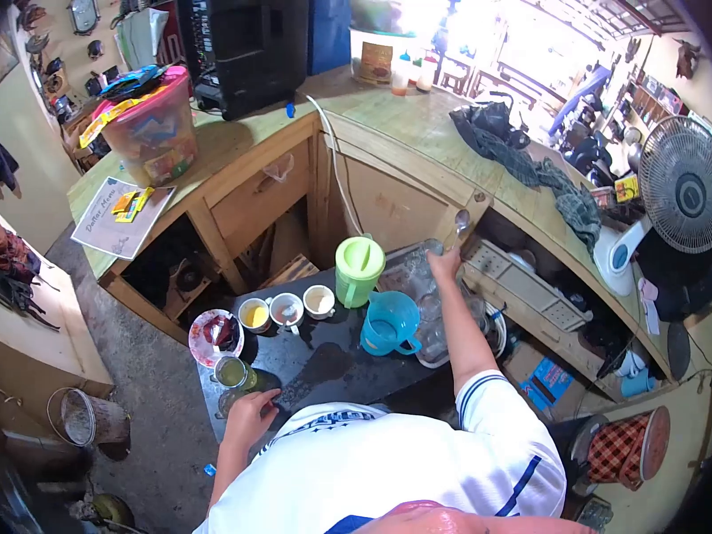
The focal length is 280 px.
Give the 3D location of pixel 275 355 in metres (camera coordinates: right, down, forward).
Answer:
(-0.209, 0.237, 0.679)

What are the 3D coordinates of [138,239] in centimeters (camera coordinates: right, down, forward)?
(-47.0, -5.7, 45.5)

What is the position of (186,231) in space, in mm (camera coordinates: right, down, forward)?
(-560, -117, 783)

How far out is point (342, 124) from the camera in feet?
2.484

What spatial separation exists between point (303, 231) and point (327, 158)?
18.19 inches

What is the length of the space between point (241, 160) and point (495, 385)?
0.725 metres

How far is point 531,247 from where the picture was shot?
88.4cm

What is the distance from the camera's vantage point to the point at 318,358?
0.689 meters

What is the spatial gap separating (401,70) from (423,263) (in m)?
0.712

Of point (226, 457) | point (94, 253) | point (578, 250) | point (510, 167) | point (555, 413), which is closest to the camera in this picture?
point (226, 457)

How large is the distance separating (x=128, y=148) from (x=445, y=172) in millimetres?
786

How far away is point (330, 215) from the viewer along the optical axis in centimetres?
116.3

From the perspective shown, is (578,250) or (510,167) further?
(510,167)

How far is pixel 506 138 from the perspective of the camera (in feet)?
2.426

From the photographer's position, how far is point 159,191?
1.720 ft

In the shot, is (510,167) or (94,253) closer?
(94,253)

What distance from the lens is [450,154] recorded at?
0.704 metres

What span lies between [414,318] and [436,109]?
0.757m

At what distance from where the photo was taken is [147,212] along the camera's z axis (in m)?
0.496

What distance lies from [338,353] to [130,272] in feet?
2.384

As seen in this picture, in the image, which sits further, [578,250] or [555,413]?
[555,413]

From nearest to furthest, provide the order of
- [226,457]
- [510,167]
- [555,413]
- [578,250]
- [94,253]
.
[226,457]
[94,253]
[578,250]
[510,167]
[555,413]

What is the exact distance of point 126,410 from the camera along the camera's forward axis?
3.502 ft
